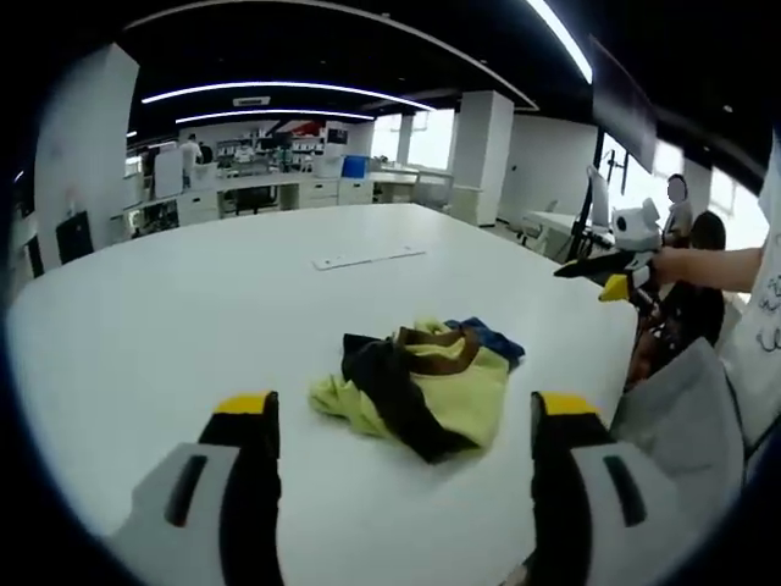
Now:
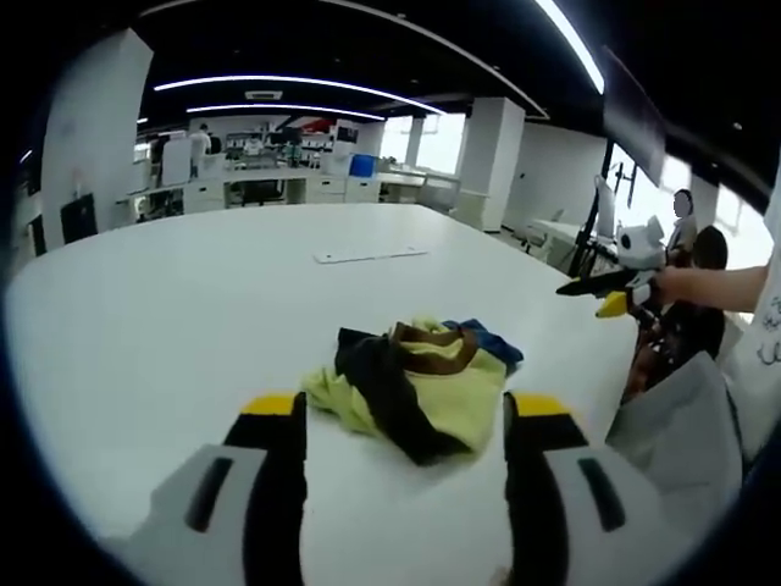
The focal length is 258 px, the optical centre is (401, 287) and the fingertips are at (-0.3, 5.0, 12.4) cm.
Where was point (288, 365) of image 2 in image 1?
[291, 371]
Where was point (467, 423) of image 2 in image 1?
[473, 419]
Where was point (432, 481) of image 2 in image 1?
[442, 478]
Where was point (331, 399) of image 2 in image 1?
[340, 405]
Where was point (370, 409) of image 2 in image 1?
[379, 412]
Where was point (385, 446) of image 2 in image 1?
[395, 447]
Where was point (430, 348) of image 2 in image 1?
[433, 349]
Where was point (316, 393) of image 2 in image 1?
[325, 400]
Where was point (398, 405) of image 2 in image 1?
[404, 407]
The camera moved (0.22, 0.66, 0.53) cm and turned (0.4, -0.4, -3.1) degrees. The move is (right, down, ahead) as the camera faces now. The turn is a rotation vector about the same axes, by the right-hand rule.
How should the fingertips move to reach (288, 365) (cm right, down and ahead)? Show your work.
In image 1: (291, 371)
Lens distortion: small
Corrected for the turn = (291, 371) rotated by (-0.4, 0.4, 3.1) degrees = (288, 367)
Parallax in y = 367 - 365 = 2 px, too small to triangulate
Depth ≈ 27.6 cm
Right of the camera ≈ -13.5 cm
Down from the camera ≈ 9.3 cm
From the fingertips = (right, down, depth) - fingertips = (-13.5, 9.3, 27.6) - (-0.3, 5.0, 12.4) = (-13.2, 4.3, 15.2) cm
Between the fingers? no
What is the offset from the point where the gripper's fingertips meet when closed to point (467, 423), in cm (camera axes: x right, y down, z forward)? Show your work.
In image 1: (473, 419)
Lens distortion: too large to triangulate
Depth ≈ 21.3 cm
Right of the camera ≈ 6.2 cm
Down from the camera ≈ 12.8 cm
From the fingertips = (right, down, depth) - fingertips = (6.2, 12.8, 21.3) - (-0.3, 5.0, 12.4) = (6.5, 7.8, 8.9) cm
Between the fingers? no
